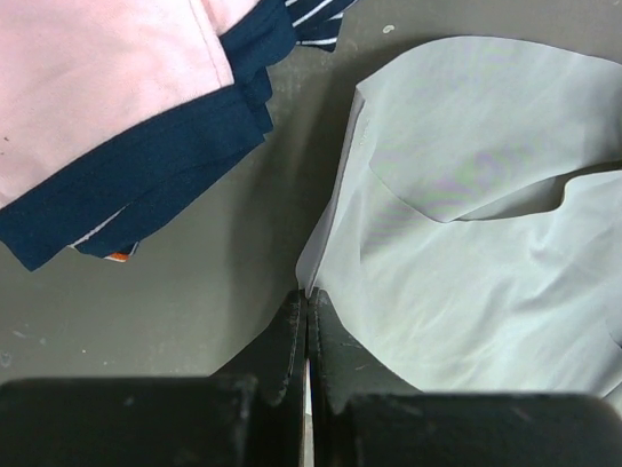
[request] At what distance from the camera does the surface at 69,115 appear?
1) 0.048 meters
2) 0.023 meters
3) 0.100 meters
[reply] 3
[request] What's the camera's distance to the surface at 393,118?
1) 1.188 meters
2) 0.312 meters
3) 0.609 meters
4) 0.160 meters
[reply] 4
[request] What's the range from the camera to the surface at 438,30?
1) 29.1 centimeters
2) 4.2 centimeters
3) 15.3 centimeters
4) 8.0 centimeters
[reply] 3
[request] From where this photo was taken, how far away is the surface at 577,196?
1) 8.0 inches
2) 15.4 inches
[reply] 1
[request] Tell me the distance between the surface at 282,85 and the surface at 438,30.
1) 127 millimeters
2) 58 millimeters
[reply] 2
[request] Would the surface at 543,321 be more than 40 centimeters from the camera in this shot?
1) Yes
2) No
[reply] 2
